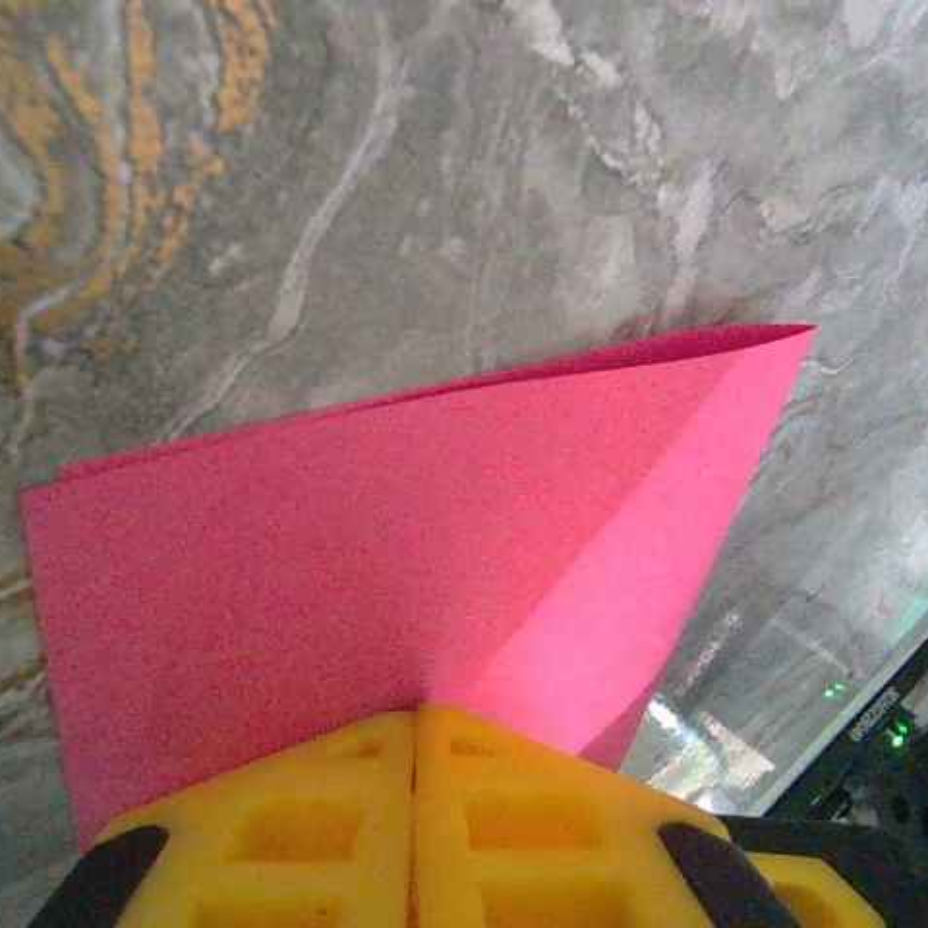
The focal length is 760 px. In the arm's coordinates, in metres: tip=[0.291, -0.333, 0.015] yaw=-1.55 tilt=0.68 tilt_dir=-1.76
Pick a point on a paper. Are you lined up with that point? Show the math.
Paper: pixel (493, 542)
Spot straight below the gripper: (401, 742)
Offset right in the image ≈ 0.010 m
Offset up in the image ≈ 0.030 m
Image right, in the arm's axes = (cos(yaw), sin(yaw)) = (cos(-1.55), sin(-1.55)) = (0.021, -1.000)
Image up, in the arm's axes = (-sin(yaw), cos(yaw)) = (1.000, 0.021)
Move = offset right × image right + offset up × image up = 0.010 × (0.021, -1.000) + 0.030 × (1.000, 0.021) = (0.030, -0.009) m
Target = tip + move = (0.291, -0.333) + (0.030, -0.009) = (0.321, -0.342) m
Length of the move = √(0.030² + (-0.009)²) = 0.031 m
Lined up (within 0.02 m)? 0.031 ≥ 0.02, so no
